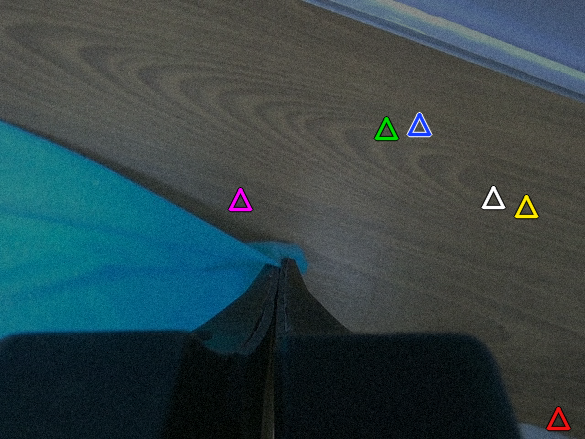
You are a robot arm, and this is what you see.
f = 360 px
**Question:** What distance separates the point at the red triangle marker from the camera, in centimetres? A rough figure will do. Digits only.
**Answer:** 19

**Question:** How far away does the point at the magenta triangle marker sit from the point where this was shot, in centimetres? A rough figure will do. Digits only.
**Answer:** 18

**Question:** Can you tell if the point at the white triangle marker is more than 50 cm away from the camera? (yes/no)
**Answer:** No.

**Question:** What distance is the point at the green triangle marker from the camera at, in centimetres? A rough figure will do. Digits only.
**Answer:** 19

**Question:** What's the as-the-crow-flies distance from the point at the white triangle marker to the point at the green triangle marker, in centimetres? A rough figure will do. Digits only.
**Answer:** 7

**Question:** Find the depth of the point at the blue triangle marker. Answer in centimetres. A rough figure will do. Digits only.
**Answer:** 19

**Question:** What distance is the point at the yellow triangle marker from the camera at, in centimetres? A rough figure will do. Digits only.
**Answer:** 19

